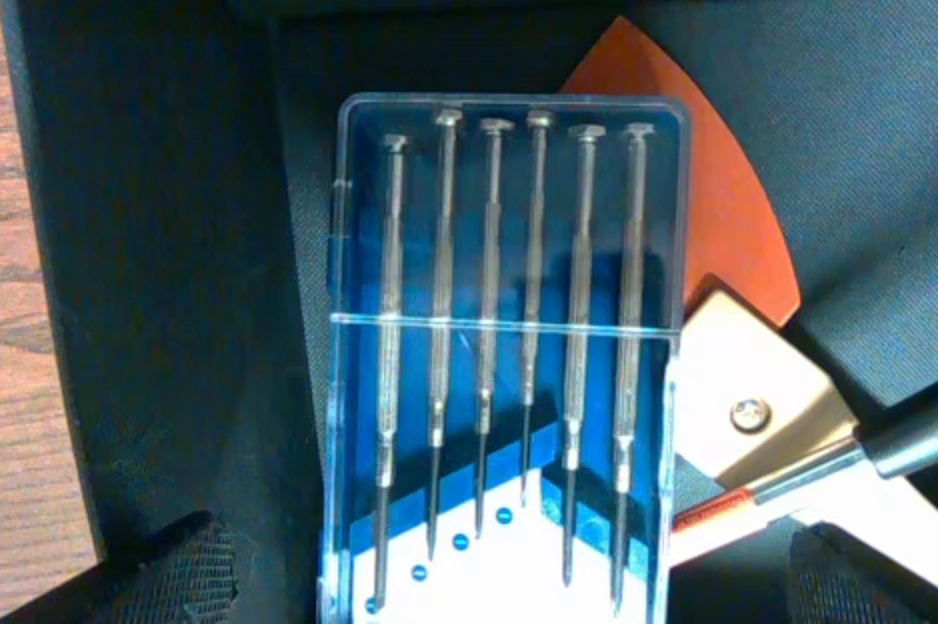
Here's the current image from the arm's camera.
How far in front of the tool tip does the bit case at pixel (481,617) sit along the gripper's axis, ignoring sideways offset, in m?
0.021 meters
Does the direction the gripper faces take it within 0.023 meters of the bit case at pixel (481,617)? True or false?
False
